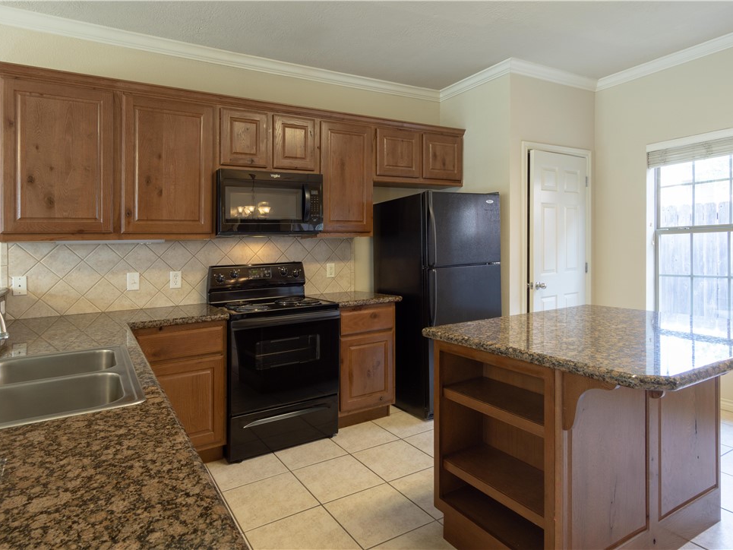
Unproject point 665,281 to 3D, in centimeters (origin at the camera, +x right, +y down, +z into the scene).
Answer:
(242, 5, 376)

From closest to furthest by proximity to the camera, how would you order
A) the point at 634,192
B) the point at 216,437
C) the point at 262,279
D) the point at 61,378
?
the point at 61,378 → the point at 216,437 → the point at 262,279 → the point at 634,192

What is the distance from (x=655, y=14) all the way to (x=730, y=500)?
2794 mm

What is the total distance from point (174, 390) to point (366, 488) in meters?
1.19

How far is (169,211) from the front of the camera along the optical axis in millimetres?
2724

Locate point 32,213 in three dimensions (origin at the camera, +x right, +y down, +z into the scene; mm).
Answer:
(-1771, -324, 2367)

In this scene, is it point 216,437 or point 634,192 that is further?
point 634,192

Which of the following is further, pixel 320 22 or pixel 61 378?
pixel 320 22

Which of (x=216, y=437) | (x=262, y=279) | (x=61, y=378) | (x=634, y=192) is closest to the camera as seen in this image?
(x=61, y=378)

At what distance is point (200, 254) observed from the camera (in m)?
3.13

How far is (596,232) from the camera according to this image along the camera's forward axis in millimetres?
4149

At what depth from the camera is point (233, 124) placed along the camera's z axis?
2.90 m

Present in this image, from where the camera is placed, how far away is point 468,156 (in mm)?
3954

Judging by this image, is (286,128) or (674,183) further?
(674,183)

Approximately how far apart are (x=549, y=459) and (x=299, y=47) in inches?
117

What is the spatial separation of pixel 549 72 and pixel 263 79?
7.54ft

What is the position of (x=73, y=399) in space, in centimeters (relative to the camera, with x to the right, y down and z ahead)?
(-91, 39, 140)

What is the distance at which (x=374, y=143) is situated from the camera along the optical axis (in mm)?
3472

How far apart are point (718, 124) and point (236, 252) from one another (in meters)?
3.59

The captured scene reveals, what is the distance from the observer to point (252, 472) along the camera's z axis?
2.59m

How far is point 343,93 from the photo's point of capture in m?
3.77

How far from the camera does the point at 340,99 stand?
3.76m

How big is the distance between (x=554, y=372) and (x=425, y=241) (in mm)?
1864
